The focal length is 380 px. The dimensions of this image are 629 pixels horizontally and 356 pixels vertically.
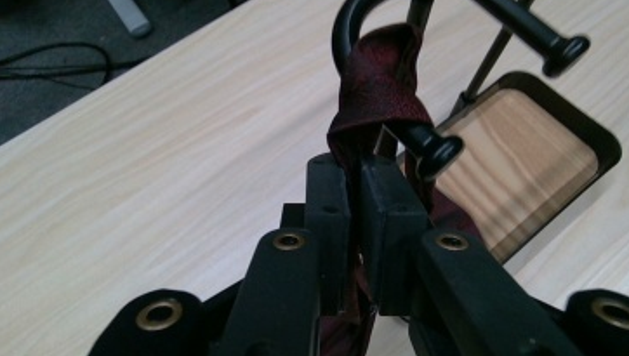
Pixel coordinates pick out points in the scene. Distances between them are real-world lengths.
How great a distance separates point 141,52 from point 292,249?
4.568 feet

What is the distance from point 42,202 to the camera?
306mm

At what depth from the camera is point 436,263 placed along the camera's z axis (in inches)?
2.68

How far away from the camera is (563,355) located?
0.048m

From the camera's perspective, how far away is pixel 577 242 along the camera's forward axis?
10.27 inches

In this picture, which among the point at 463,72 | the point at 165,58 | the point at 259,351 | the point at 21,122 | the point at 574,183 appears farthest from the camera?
the point at 21,122

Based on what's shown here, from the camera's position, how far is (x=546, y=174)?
274 mm

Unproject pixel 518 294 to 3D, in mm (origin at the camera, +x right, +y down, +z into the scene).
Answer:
(33, 19, 59)

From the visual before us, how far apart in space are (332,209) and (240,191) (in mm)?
219

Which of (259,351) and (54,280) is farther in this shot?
(54,280)

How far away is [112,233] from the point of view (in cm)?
28.9

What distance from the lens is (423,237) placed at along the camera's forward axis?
76mm

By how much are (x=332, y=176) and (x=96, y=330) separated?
0.245m

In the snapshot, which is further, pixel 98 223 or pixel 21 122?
pixel 21 122

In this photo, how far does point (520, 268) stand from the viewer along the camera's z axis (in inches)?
10.09

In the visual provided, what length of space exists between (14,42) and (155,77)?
136.6cm

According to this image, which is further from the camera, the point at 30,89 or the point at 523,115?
the point at 30,89

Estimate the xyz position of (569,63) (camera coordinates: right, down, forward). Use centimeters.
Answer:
(6.7, -3.0, 9.7)

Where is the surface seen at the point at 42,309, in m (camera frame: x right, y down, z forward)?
(-0.193, 0.094, 0.268)

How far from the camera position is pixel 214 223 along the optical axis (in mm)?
287

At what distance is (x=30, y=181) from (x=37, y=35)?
1348 mm

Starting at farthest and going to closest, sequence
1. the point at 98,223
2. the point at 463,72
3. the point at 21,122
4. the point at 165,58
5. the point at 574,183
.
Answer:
the point at 21,122 → the point at 165,58 → the point at 463,72 → the point at 98,223 → the point at 574,183

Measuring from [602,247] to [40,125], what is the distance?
0.465m
